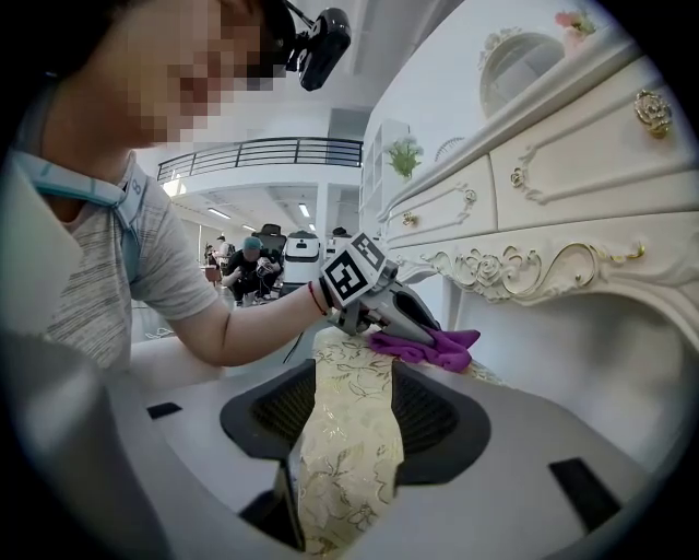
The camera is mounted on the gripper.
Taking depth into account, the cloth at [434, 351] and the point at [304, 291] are 21.3 centimeters apart.
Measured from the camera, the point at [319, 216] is 333.2 centimeters away.
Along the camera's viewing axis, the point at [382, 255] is 24.6 centimeters out.
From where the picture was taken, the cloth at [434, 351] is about 19.9 centimeters away.
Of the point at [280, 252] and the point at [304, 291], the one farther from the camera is the point at [280, 252].
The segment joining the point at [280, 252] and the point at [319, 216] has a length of 133.0 centimeters.
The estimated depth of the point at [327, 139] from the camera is 325.0 centimeters.
